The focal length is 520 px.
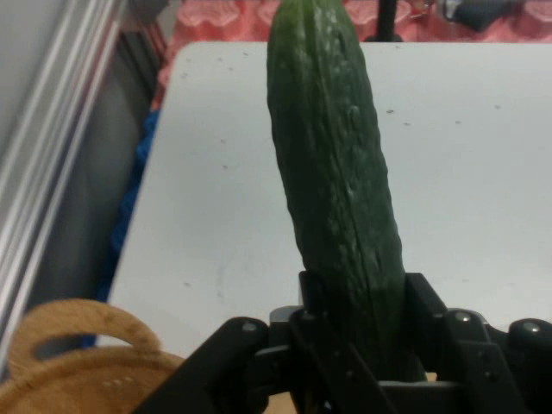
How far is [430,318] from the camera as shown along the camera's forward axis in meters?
0.143

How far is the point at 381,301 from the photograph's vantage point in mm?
153

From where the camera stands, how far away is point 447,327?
131 millimetres

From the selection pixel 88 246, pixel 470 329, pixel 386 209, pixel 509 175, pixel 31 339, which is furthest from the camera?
pixel 88 246

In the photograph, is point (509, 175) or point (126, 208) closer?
point (509, 175)

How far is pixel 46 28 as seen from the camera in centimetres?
63.8

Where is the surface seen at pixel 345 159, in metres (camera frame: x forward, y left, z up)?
(0.145, -0.019, 0.013)

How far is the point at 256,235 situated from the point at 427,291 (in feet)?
1.185

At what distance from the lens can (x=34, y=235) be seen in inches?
21.02

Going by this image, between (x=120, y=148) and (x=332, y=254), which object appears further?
(x=120, y=148)

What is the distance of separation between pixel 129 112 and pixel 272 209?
40.3 centimetres

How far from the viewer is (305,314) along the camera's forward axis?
0.441 ft

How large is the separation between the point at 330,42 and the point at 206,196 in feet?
1.334

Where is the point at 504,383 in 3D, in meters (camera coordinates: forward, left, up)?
(0.102, -0.044, -0.034)

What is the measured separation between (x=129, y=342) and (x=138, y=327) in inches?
0.60

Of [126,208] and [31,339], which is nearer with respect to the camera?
[31,339]

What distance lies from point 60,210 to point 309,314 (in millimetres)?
500

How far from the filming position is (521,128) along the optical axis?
526 mm

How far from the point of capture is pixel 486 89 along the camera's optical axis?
551 millimetres

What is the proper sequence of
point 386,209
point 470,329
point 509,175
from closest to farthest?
point 470,329 → point 386,209 → point 509,175

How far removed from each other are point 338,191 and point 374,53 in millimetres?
485

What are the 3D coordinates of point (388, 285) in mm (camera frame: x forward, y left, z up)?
(155, -33, -23)

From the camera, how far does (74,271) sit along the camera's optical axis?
669mm
